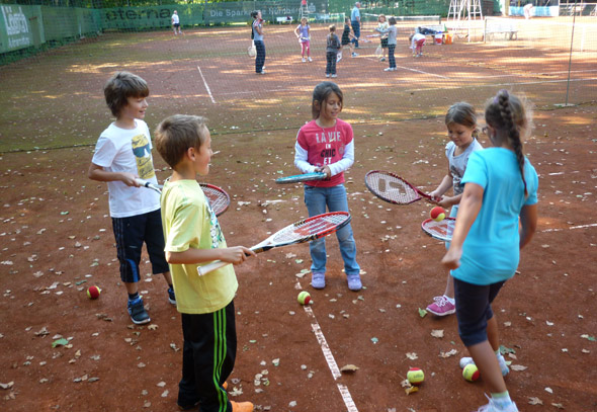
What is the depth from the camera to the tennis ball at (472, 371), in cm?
365.0
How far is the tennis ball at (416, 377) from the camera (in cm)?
363.7
